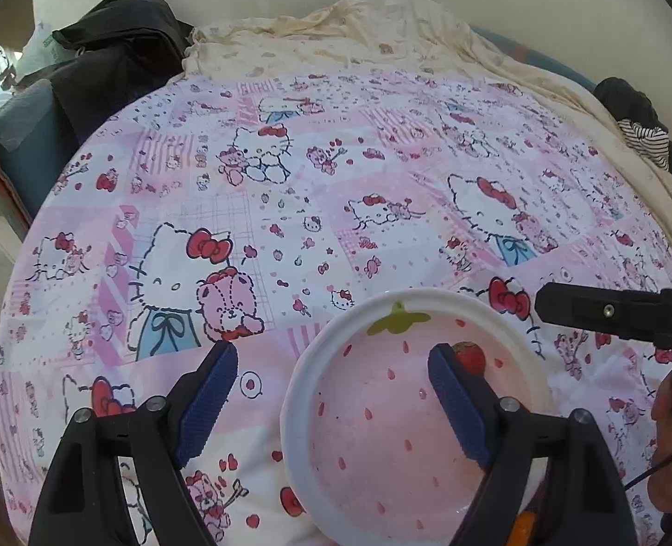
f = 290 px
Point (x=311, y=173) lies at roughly 30.7 cm from the camera.
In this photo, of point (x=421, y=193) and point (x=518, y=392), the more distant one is point (x=421, y=193).
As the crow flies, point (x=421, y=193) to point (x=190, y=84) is 50.2 cm.
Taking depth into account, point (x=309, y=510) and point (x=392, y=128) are 43.7 cm apart.
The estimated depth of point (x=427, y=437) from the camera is 16.9 cm.
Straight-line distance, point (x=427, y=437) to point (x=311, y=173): 28.2 cm.
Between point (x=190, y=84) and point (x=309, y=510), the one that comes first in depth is point (x=309, y=510).
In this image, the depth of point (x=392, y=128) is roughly 37.2 cm.
